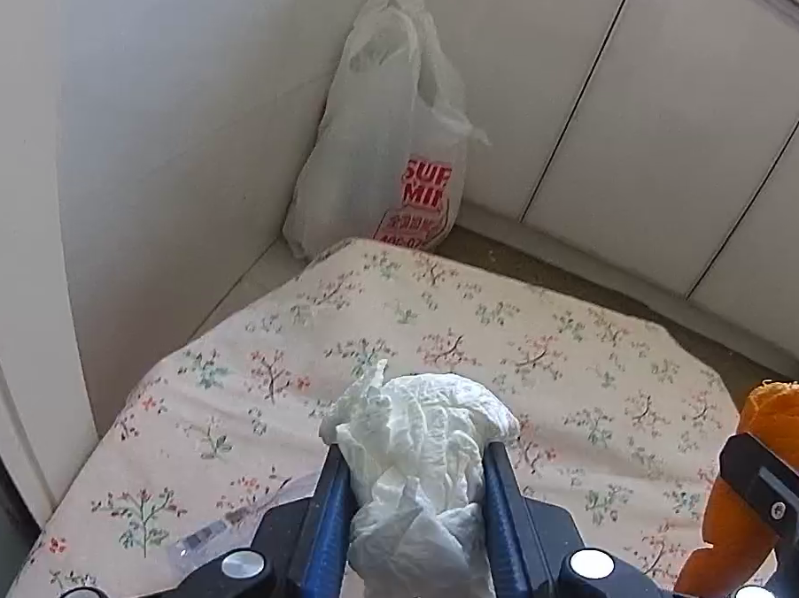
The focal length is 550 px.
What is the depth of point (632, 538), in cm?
37.5
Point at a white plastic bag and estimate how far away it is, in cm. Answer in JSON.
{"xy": [385, 168], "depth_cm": 82.3}
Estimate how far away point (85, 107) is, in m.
0.329
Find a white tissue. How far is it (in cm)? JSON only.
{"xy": [410, 436], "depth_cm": 11.0}
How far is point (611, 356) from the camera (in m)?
0.536
